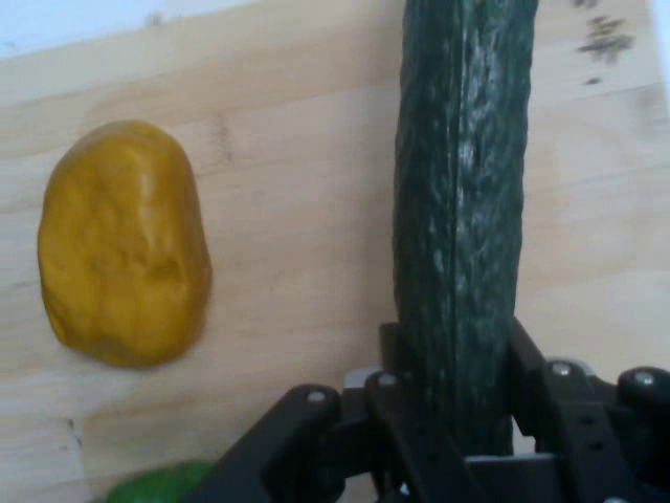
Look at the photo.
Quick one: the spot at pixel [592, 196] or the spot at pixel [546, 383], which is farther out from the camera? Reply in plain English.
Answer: The spot at pixel [592, 196] is deeper.
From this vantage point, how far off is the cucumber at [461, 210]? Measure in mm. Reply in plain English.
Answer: Roughly 150 mm from the viewpoint.
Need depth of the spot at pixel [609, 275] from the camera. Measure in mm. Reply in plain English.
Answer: The spot at pixel [609, 275] sits about 250 mm away.
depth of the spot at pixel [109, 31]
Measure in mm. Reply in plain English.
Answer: 271 mm, roughly.
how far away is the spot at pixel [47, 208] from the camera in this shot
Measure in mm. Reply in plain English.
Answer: Approximately 222 mm.
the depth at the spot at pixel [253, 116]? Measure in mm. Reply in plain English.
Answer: 264 mm, roughly.
